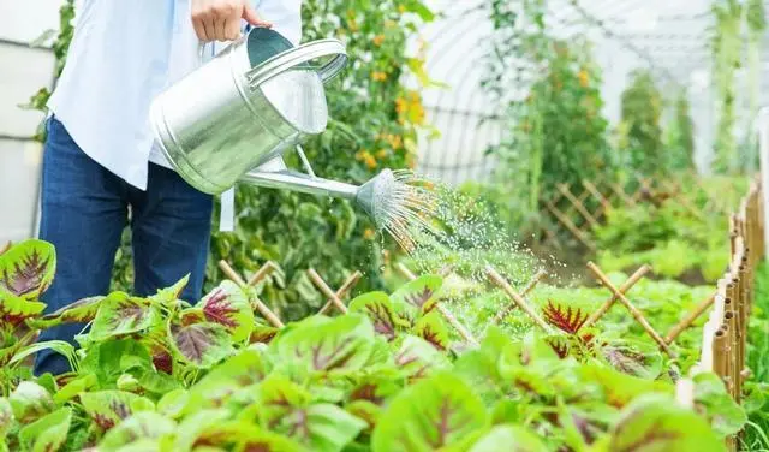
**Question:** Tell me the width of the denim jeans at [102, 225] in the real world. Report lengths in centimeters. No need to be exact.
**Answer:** Best guess: 39 centimeters.

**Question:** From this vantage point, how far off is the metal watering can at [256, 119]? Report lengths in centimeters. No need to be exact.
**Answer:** Close to 278 centimeters.

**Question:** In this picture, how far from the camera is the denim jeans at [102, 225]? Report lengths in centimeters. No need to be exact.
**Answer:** Looks like 313 centimeters.

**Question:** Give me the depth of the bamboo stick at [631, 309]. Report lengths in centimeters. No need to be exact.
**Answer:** I'd say 350 centimeters.

